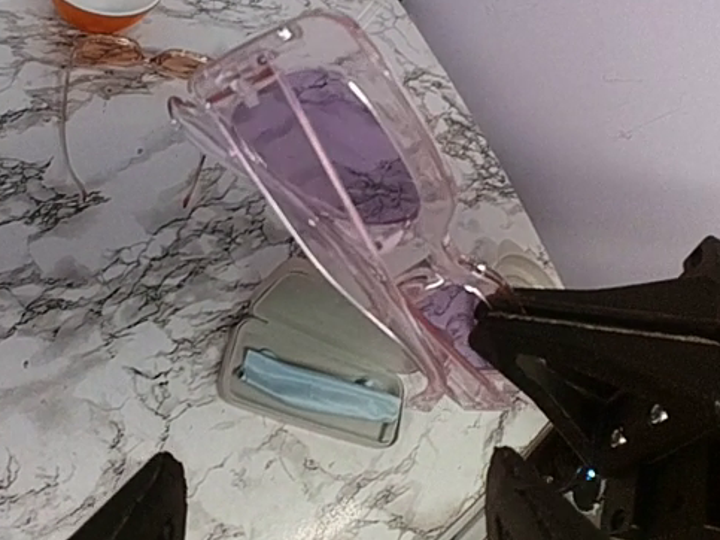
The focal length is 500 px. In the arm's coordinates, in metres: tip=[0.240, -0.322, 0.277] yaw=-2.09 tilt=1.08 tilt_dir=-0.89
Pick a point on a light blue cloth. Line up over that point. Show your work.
Light blue cloth: at (312, 391)
Spot straight below the gripper: (112, 470)
Error right in the picture: about 0.148 m
Error up in the picture: about 0.074 m
Picture right, in the arm's axes = (cos(yaw), sin(yaw)) = (cos(-2.09), sin(-2.09)) = (-0.496, -0.868)
Picture up, in the arm's axes = (-sin(yaw), cos(yaw)) = (0.868, -0.496)
Move = error right * picture right + error up * picture up = 0.148 * (-0.496, -0.868) + 0.074 * (0.868, -0.496) = (-0.009, -0.165) m
Target = tip + move = (0.240, -0.322) + (-0.009, -0.165) = (0.231, -0.487) m
Length of the move = sqrt((-0.009)^2 + (-0.165)^2) = 0.165 m
Already lined up (within 0.02 m)? 0.165 >= 0.02, so no
